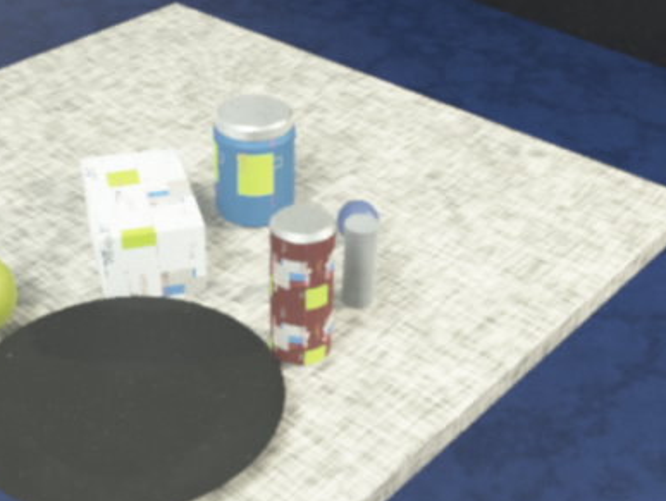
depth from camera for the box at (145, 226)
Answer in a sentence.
Judging by eye, the box at (145, 226) is 910 mm from the camera.
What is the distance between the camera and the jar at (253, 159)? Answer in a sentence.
The camera sees the jar at (253, 159) at a depth of 1003 mm.
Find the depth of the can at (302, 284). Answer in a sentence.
The can at (302, 284) appears at a camera distance of 827 mm.
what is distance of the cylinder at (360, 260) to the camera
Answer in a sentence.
Measured from the camera, the cylinder at (360, 260) is 919 mm away.
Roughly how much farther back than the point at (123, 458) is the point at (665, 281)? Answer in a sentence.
The distance from the camera to the point at (665, 281) exceeds that to the point at (123, 458) by 1686 mm.
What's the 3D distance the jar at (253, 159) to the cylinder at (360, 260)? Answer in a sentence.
The actual distance between the jar at (253, 159) and the cylinder at (360, 260) is close to 163 mm.
